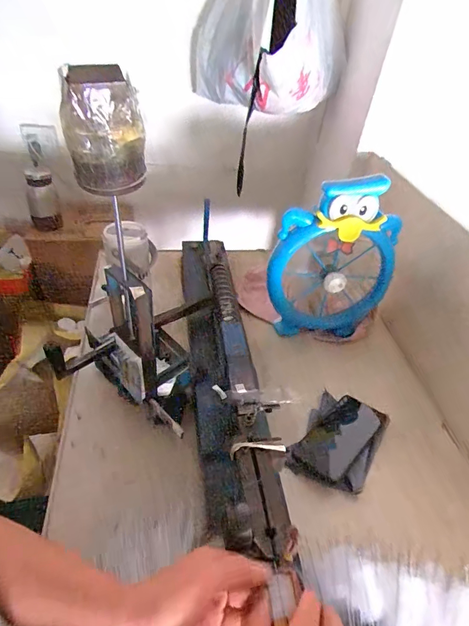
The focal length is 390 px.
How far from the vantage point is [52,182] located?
108.0cm

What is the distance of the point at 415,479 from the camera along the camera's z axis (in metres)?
0.629

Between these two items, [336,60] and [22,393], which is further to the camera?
[336,60]

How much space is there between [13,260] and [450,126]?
4.334 ft

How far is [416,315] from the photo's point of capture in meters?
0.703

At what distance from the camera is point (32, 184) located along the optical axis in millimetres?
1067

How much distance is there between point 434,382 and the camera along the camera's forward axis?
66.9cm

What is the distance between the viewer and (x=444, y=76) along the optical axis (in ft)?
2.946

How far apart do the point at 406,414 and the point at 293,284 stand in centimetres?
30.4

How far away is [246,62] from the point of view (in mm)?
859

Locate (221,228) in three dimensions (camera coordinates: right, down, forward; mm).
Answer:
(-49, -307, 1407)

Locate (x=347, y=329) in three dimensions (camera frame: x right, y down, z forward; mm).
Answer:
(227, 32, 774)

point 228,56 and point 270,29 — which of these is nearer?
point 270,29

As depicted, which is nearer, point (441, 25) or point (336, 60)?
point (441, 25)

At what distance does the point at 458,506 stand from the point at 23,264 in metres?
1.245

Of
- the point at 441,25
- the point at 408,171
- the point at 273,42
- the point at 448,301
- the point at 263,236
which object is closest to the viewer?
the point at 448,301

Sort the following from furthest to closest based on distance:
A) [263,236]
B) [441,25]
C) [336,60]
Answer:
[263,236] → [336,60] → [441,25]

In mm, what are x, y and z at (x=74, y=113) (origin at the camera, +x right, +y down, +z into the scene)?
(-116, -144, 279)

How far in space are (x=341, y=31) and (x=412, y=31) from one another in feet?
0.658

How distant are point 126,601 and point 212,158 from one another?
1106 mm

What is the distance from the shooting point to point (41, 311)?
3.728ft

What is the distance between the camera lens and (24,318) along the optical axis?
1.149 m

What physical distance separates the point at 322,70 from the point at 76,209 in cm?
78.9
